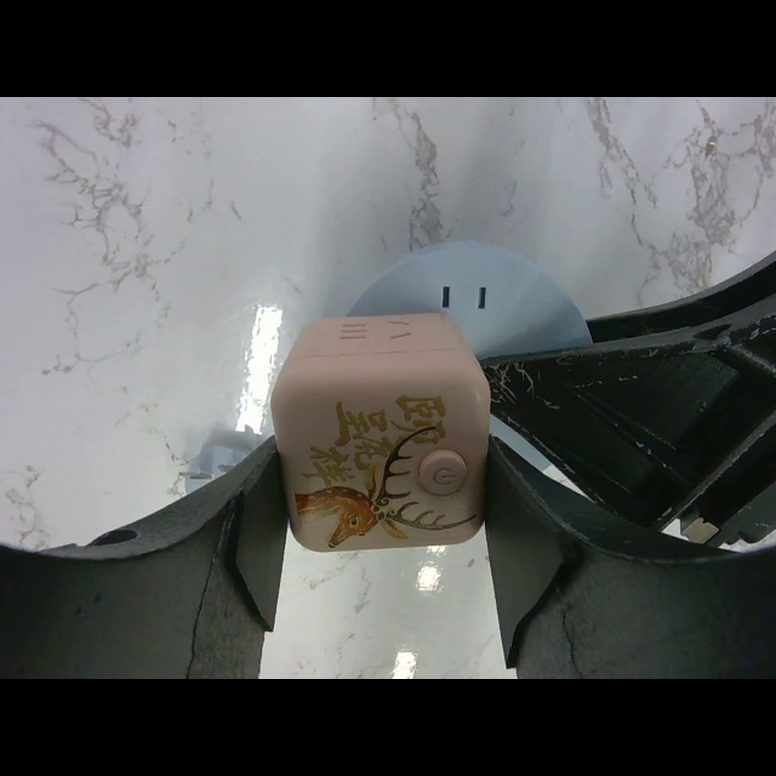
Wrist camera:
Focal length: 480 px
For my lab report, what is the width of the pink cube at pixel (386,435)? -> Maybe 5.5cm.
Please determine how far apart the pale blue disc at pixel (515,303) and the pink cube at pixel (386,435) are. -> Around 8.0cm.
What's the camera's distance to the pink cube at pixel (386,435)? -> Approximately 12.1cm.
